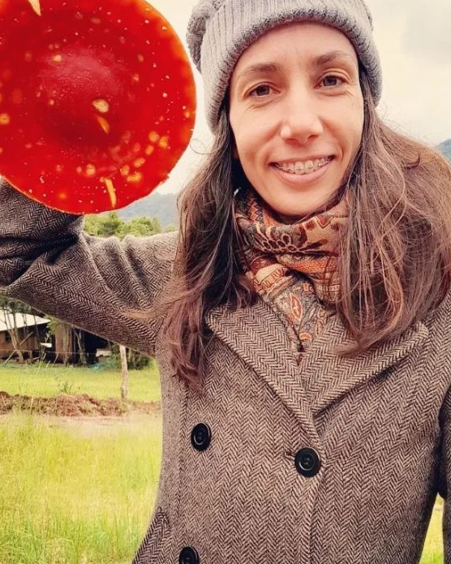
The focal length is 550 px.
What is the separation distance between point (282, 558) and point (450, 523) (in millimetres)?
318

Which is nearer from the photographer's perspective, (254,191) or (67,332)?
(254,191)

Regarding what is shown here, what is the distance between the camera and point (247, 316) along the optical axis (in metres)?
1.13

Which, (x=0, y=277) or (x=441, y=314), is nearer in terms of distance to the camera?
(x=441, y=314)

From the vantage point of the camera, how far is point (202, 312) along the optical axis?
1.15 metres

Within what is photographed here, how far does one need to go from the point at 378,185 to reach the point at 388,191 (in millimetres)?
25

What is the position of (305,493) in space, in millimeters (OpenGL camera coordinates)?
(143, -379, -979)

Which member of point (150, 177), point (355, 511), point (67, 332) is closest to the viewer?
point (355, 511)

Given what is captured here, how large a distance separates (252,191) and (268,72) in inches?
11.0

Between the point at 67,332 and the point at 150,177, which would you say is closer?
the point at 150,177

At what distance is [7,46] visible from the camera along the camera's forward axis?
1.17 metres

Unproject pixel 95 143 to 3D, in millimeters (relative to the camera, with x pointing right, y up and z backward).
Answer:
(-290, 310, -1223)

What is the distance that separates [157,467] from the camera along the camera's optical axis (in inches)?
92.1

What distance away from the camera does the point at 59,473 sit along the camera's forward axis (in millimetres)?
2120

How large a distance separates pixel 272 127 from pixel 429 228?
376 mm

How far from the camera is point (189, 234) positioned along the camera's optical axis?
1277 millimetres

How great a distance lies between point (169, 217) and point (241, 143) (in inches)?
18.1

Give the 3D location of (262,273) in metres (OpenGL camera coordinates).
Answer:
(0.08, 0.02, -1.17)

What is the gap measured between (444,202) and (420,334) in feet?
1.05

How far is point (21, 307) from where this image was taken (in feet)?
7.85

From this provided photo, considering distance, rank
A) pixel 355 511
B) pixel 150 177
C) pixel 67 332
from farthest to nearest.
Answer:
pixel 67 332
pixel 150 177
pixel 355 511

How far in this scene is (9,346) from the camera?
238cm

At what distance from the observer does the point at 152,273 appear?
1.38 m
